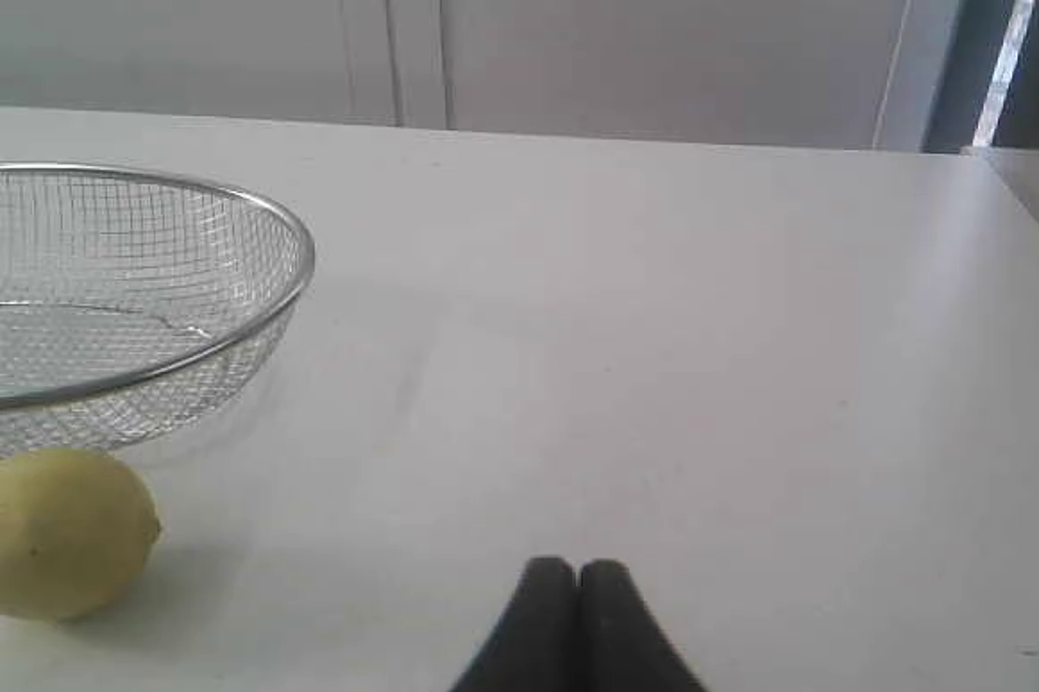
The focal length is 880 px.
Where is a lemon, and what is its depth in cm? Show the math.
Pixel: (68, 531)
Opposite edges: (81, 449), (81, 616)
Size in the image = 616 - 449 = 167 px
True size ≈ 5.6 cm
Distance from the camera = focal length × true size / size in the image = 880 × 5.6 / 167 = 29.5 cm
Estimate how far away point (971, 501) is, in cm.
37.7
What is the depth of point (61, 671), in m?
0.295
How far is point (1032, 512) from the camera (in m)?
0.373
